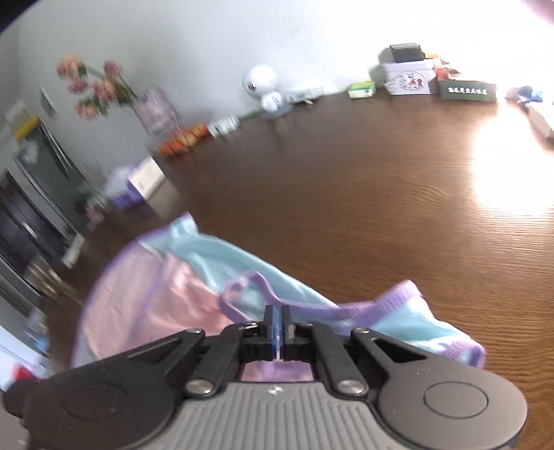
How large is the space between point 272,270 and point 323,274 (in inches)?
1.69

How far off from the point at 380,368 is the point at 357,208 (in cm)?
19.6

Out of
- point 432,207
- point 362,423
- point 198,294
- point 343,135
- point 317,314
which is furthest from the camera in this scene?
point 343,135

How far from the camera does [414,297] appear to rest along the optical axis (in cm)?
13.4

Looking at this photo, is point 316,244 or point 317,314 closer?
point 317,314

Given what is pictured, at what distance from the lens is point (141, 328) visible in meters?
0.245

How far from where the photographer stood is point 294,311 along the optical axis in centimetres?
18.0

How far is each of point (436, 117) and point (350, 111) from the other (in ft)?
0.539

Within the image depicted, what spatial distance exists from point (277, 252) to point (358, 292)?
91 millimetres

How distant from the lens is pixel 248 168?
404 millimetres

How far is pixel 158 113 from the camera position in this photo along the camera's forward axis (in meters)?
0.759

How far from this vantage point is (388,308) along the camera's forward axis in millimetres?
137

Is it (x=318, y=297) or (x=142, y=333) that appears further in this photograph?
(x=142, y=333)

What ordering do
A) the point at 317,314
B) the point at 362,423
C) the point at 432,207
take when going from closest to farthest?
the point at 362,423 → the point at 317,314 → the point at 432,207

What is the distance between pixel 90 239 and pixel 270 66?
711 mm

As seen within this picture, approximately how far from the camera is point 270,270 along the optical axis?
0.217 metres

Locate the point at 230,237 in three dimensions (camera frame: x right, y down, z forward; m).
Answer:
(-0.053, -0.015, 0.293)

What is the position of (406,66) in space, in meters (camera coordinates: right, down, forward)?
(0.231, -0.328, 0.328)

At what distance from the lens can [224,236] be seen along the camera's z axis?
29.9 centimetres

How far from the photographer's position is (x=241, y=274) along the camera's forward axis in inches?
9.16

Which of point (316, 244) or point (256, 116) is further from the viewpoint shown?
point (256, 116)

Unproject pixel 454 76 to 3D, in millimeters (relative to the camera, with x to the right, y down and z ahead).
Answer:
(293, -287, 271)

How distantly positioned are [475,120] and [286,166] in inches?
11.45
